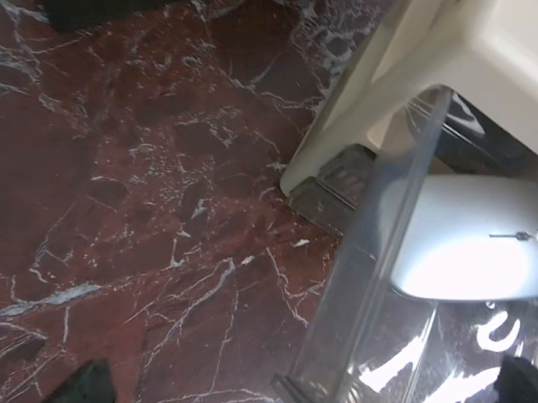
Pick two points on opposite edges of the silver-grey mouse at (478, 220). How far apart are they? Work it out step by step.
True size ≈ 5.9 cm
Edges: (475, 301), (481, 175)
Size in pixels = sqrt((481 - 475)^2 + (301 - 175)^2) = 126 px
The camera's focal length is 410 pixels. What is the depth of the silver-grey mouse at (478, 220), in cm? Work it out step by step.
Depth = focal length * true size / size in pixels = 410 * 5.9 / 126 = 19.2 cm
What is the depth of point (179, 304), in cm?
31.7
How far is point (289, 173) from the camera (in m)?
0.342
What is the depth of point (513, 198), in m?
0.210
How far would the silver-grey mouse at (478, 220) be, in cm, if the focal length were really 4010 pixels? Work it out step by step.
Depth = focal length * true size / size in pixels = 4010 * 5.9 / 126 = 187.8 cm
